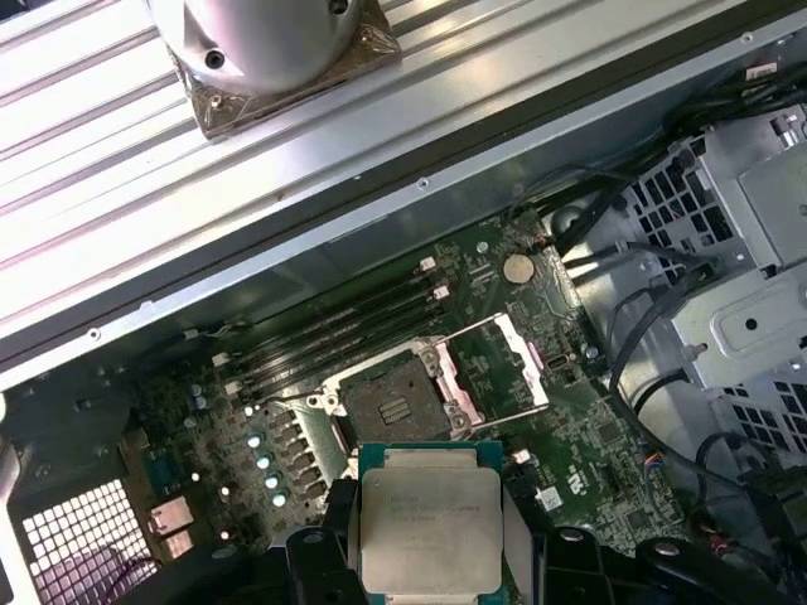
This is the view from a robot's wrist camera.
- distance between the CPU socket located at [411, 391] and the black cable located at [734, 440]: 225 millimetres.
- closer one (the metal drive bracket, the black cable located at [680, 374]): The metal drive bracket.
